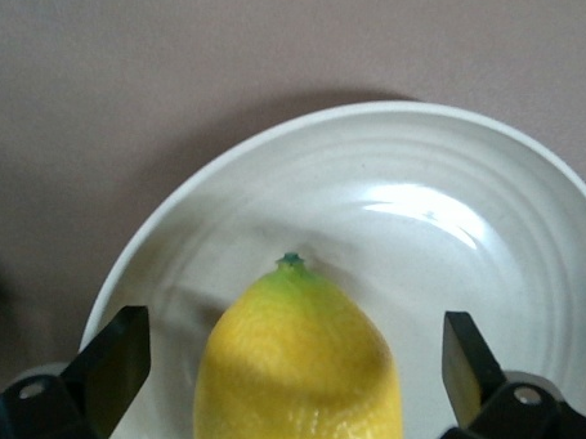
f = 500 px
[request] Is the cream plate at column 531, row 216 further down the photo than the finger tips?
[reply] no
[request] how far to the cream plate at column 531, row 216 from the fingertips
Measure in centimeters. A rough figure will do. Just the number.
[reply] 9
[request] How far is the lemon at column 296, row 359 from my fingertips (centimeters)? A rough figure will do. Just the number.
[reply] 3
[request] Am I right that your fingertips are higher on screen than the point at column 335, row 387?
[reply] yes
